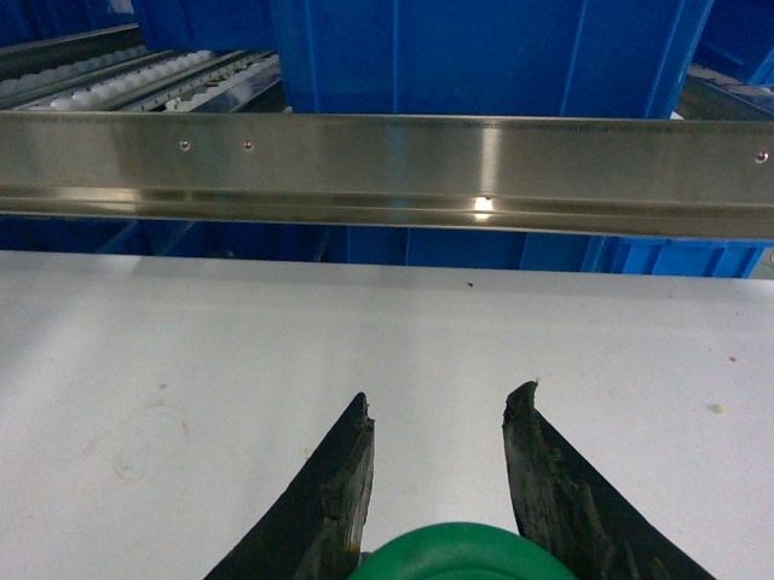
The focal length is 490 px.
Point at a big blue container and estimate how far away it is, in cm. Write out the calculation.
Position in the image: (463, 57)
Opposite edges: (281, 59), (691, 59)
Apparent size = 691 − 281 = 410 px
Real size ≈ 31.0 cm
Distance from the camera = focal length × real size / apparent size = 490 × 31.0 / 410 = 37.0 cm
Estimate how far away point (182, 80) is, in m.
0.76
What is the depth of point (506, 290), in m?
0.49
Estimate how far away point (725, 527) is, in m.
0.32
